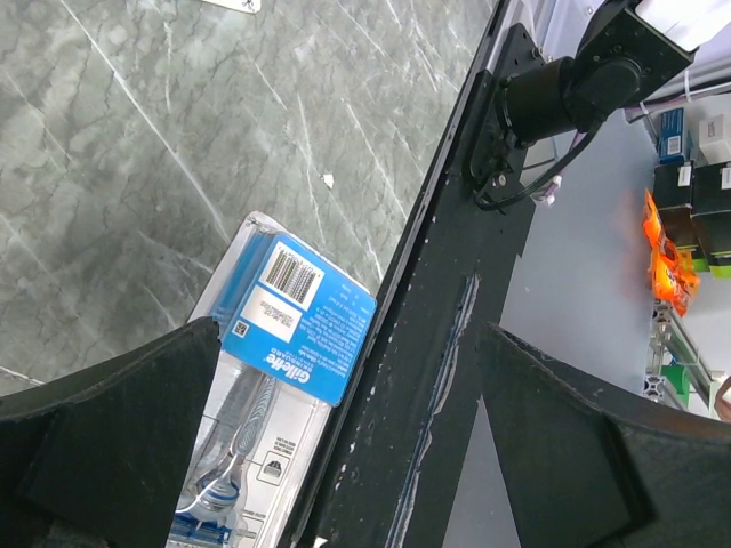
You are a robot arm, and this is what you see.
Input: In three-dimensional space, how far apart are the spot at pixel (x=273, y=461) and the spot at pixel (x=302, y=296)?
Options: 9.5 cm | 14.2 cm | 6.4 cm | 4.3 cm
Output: 9.5 cm
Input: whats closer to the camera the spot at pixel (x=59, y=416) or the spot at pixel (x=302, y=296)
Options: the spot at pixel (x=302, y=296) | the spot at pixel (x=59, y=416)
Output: the spot at pixel (x=59, y=416)
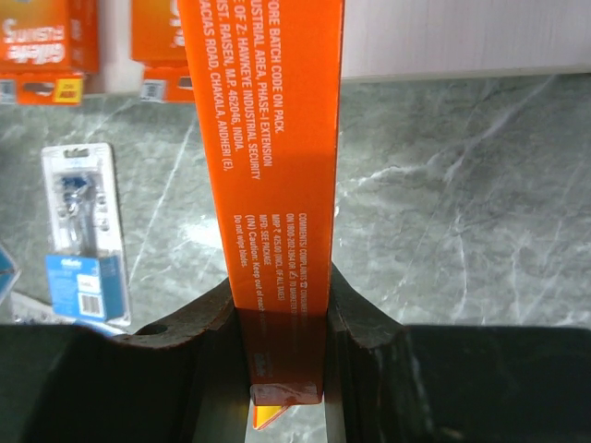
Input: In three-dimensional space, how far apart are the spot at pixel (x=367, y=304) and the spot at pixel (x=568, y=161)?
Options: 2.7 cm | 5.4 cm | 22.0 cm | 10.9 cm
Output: 22.0 cm
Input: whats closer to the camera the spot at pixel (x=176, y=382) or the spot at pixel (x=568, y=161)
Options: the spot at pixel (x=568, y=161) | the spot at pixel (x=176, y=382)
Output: the spot at pixel (x=176, y=382)
